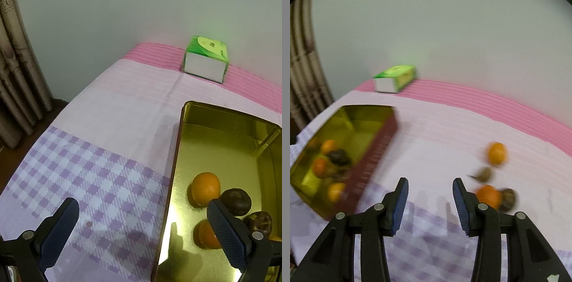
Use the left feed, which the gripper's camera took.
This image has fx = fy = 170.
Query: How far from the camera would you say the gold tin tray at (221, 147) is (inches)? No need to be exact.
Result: Approximately 9 in.
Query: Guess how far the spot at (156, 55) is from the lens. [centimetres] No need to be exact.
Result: Approximately 41 cm.
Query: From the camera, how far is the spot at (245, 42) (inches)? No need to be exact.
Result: Approximately 13 in.
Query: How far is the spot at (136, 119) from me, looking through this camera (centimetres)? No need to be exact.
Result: Approximately 27 cm.
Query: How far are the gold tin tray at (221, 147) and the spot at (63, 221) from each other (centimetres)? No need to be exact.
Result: Approximately 23 cm.
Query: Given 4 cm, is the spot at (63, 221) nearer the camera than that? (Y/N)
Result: N.
